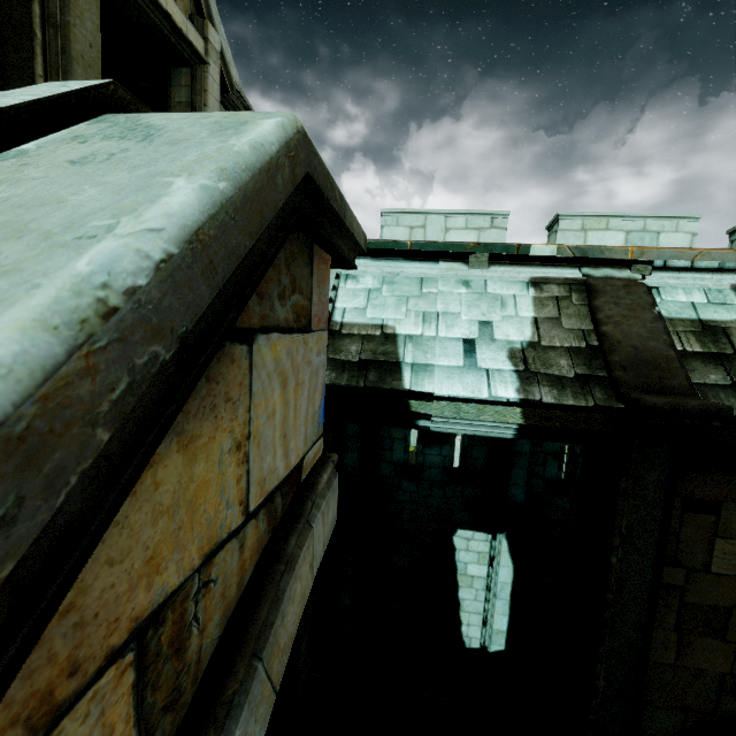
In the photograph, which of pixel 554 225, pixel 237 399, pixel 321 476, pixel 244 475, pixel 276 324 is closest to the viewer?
pixel 237 399

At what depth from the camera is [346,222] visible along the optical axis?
2385 millimetres

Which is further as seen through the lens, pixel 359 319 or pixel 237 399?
pixel 359 319

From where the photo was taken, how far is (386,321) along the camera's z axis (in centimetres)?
431

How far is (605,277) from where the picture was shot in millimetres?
4359

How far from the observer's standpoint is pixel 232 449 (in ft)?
4.56

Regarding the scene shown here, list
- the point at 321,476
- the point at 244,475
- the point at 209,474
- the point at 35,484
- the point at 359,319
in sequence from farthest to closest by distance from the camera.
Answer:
1. the point at 359,319
2. the point at 321,476
3. the point at 244,475
4. the point at 209,474
5. the point at 35,484

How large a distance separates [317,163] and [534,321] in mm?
3277

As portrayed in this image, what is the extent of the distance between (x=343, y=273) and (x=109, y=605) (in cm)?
428

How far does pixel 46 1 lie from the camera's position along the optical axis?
4.25 metres

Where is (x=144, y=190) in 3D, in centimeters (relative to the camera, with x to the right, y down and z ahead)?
(-53, -42, 88)

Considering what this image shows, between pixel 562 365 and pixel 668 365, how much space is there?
3.14 ft

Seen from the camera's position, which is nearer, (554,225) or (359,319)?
(359,319)

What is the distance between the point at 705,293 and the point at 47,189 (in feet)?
18.5

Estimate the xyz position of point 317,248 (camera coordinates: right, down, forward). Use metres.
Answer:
(-0.31, -0.75, 2.31)

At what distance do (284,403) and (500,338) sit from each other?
2905 millimetres

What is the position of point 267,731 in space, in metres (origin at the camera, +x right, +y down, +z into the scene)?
(-1.20, 4.33, 4.38)

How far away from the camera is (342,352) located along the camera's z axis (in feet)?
13.3

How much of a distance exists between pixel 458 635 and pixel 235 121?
33.6 ft

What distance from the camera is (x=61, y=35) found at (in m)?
4.38

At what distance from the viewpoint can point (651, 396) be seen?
3.29m

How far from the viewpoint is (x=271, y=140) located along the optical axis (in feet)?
3.98
